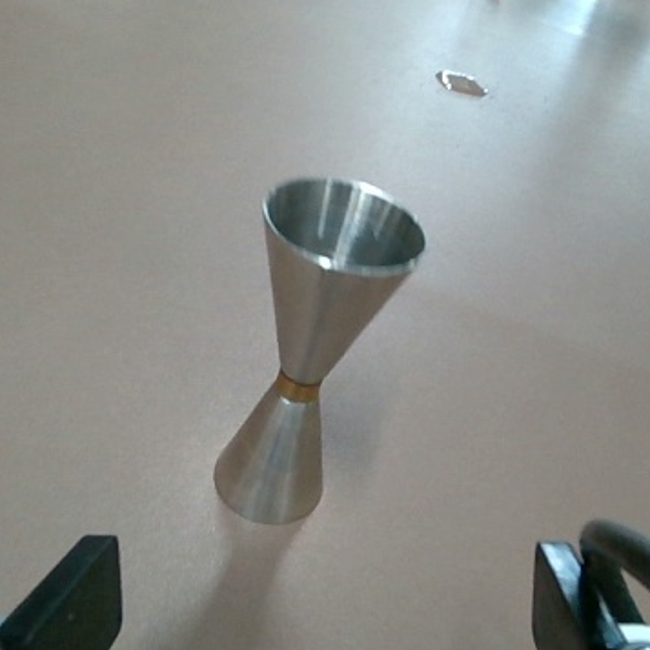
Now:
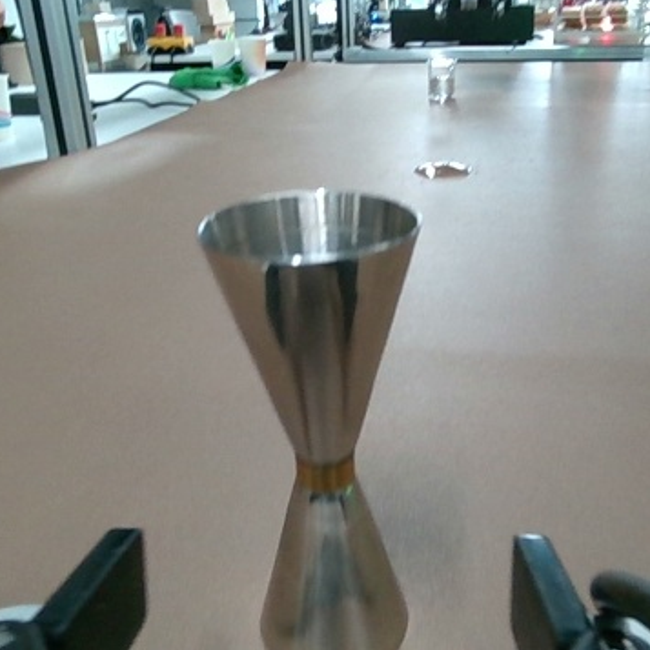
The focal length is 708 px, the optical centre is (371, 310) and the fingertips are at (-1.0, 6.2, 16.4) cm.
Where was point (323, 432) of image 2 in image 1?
[308, 364]
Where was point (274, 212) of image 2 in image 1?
[322, 194]
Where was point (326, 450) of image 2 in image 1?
[306, 375]
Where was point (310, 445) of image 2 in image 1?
[297, 370]
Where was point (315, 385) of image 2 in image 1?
[314, 337]
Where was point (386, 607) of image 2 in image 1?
[310, 485]
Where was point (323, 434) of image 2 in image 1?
[307, 365]
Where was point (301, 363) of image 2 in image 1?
[310, 324]
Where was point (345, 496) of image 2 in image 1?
[307, 407]
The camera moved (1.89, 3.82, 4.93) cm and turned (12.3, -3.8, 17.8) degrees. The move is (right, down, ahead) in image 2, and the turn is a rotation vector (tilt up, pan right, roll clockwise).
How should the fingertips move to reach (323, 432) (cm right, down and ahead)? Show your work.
Match in image 1: (308, 364)
Lens distortion: small
Corrected for the turn = (308, 364) rotated by (-12.3, 3.8, -17.8) degrees = (397, 529)
Shift in y = 529 - 432 = 97 px
Pixels from centre = 529 - 310 = 219 px
Depth = (focal length * move down - pixels from centre * move ahead) / shift = (708 * 3.82 - 219 * 4.93) / 97 = (2704.56 - 1079.67) / 97 = 1624.89 / 97 = 16.8 cm
Right of the camera = (x - centre x) * depth / focal length = (323 - 371) * 16.8 / 708 = -1.1 cm
Down from the camera = (y - centre y) * depth / focal length = (432 - 310) * 16.8 / 708 = 2.9 cm
From the fingertips = (right, down, depth) - fingertips = (-1.1, 2.9, 16.8) - (-1.0, 6.2, 16.4) = (-0.1, -3.3, 0.4) cm
Between the fingers? no
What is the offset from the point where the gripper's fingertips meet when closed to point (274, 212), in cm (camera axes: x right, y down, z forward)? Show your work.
Match in image 1: (322, 194)
Lens distortion: small
Corrected for the turn = (322, 194) rotated by (-12.3, 3.8, -17.8) degrees = (359, 358)
Shift in y = 358 - 212 = 146 px
Pixels from centre = 358 - 310 = 48 px
Depth = (focal length * move down - pixels from centre * move ahead) / shift = (708 * 3.82 - 48 * 4.93) / 146 = (2704.56 - 236.64) / 146 = 2467.92 / 146 = 16.9 cm
Right of the camera = (x - centre x) * depth / focal length = (274 - 371) * 16.9 / 708 = -2.3 cm
Down from the camera = (y - centre y) * depth / focal length = (212 - 310) * 16.9 / 708 = -2.3 cm
From the fingertips = (right, down, depth) - fingertips = (-2.3, -2.3, 16.9) - (-1.0, 6.2, 16.4) = (-1.3, -8.5, 0.5) cm
Between the fingers? no
